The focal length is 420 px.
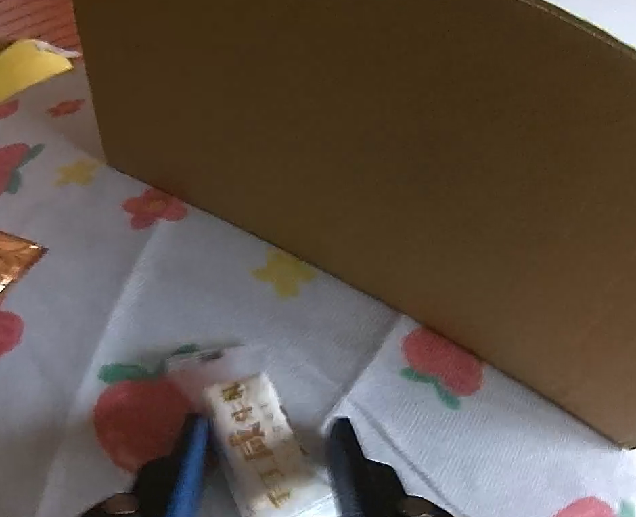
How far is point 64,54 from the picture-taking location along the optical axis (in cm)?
47.8

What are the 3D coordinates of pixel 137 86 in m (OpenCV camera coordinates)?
(-0.074, -0.077, 0.157)

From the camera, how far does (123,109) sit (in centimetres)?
17.2

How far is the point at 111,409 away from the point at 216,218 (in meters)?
0.10

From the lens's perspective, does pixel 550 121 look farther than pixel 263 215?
No

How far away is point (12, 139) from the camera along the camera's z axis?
23.7 centimetres

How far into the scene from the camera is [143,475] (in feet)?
0.26

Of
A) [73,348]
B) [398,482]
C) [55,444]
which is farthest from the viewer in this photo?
[73,348]

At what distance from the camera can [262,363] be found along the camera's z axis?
0.14m

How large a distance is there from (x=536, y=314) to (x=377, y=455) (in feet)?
0.23

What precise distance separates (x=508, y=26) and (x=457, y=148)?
0.124ft

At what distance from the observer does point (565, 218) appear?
100mm

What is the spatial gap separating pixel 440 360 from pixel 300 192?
0.08 meters

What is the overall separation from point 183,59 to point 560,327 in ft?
0.52

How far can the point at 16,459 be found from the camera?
0.10 metres

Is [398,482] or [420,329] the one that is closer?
[398,482]

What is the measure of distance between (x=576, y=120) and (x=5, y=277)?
8.31 inches

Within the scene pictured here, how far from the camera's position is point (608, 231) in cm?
9.3

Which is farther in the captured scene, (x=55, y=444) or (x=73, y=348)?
(x=73, y=348)

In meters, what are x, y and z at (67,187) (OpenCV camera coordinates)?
(-0.135, -0.043, 0.198)

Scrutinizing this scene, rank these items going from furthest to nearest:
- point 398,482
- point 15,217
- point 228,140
point 15,217 > point 228,140 > point 398,482

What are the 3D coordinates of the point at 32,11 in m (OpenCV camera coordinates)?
(-0.483, -0.476, 0.526)

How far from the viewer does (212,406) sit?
0.364 ft
